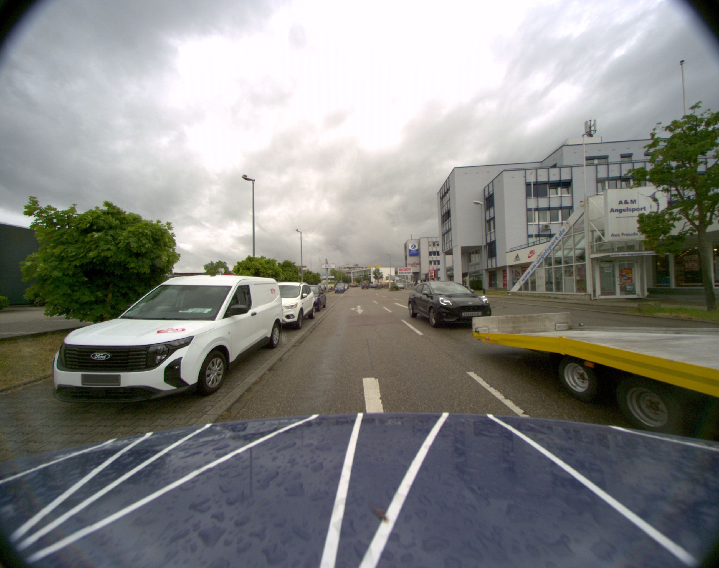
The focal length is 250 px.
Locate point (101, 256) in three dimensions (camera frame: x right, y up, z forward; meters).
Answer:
(-5.08, 0.58, 4.93)

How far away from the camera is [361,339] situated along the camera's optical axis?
301 inches

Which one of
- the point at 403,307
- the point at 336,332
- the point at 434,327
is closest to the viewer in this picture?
the point at 434,327

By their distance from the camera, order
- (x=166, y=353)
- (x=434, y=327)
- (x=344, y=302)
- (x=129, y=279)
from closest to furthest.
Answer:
(x=166, y=353)
(x=129, y=279)
(x=434, y=327)
(x=344, y=302)

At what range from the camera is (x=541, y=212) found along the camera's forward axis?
29380 mm

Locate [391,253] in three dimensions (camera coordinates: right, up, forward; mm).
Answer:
(7342, 8062, 61082)

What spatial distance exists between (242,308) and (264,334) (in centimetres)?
86

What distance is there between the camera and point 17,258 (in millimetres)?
17766

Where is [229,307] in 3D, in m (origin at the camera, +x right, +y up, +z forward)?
(-2.30, -0.37, 4.40)

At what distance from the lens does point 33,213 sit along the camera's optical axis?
5255 mm

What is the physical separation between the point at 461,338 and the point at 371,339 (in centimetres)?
256

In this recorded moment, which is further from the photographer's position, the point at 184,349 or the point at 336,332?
the point at 336,332

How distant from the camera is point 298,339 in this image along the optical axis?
310 inches

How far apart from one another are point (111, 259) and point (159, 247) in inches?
41.0

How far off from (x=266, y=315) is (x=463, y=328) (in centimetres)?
547

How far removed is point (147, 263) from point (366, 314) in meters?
9.51

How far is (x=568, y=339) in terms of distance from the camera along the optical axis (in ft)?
17.4

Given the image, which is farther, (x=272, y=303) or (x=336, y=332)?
(x=336, y=332)

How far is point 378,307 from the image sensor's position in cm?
1714

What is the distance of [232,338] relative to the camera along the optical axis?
4.20 meters

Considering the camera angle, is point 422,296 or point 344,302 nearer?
point 422,296

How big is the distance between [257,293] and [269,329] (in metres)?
0.89

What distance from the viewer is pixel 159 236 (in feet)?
19.1
